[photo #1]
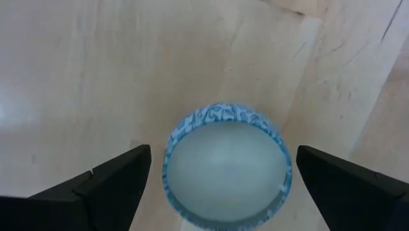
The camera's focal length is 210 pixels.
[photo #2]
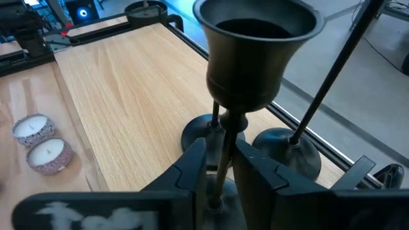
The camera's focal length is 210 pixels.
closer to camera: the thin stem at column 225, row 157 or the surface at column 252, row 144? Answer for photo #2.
the thin stem at column 225, row 157
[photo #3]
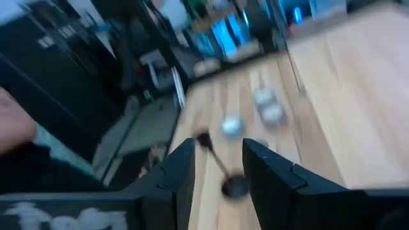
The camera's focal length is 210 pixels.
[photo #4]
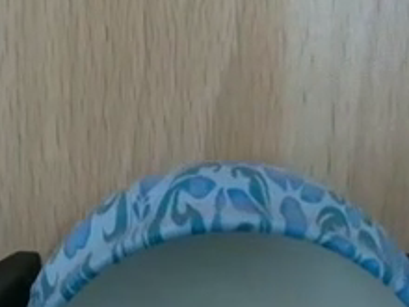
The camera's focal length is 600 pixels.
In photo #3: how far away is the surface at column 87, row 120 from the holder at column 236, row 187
approximately 113.0 inches
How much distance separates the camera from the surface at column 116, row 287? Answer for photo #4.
approximately 3.6 inches
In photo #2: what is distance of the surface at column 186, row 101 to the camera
approximately 10.5 inches
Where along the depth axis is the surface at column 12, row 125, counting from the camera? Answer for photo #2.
approximately 16.6 inches
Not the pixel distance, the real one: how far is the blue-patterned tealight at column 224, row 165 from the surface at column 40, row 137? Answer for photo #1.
approximately 4.7 inches
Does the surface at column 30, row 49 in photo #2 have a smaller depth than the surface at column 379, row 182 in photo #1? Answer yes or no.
no
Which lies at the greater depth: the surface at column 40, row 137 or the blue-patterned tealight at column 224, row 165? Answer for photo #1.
the surface at column 40, row 137
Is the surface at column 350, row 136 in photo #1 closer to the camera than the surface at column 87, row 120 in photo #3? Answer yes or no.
yes
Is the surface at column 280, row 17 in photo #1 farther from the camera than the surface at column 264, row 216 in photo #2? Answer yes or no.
yes
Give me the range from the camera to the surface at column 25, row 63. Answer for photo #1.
approximately 4.7 inches
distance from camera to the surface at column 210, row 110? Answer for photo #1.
approximately 3.9 inches
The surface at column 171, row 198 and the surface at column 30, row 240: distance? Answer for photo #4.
approximately 7.9 inches
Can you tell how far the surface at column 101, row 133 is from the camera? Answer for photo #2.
approximately 9.1 inches
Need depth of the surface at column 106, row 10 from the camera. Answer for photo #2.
approximately 104.9 inches
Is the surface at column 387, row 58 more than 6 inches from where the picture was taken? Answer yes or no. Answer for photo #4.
yes
